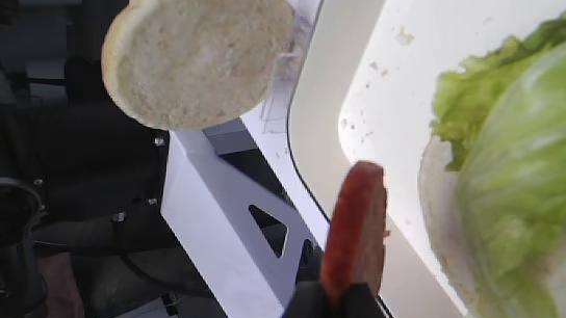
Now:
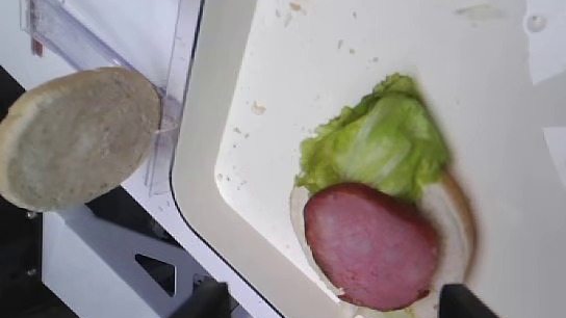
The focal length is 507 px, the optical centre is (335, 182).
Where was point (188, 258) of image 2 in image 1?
[299, 219]
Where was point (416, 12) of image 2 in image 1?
out of view
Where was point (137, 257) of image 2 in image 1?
[251, 208]
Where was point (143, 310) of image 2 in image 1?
[249, 266]
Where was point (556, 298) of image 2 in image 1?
out of view
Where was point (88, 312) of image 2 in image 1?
[198, 254]
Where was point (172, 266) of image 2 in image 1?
[284, 226]
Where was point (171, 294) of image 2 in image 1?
[278, 255]
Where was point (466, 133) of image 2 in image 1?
out of view
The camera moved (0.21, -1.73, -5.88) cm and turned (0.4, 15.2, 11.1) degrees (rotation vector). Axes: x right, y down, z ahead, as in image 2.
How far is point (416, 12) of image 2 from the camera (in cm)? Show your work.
In image 1: out of view, so can't triangulate
Depth by eye: about 19.2 cm
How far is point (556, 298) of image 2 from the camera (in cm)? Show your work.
In image 1: out of view, so can't triangulate
Depth by eye: about 19.9 cm
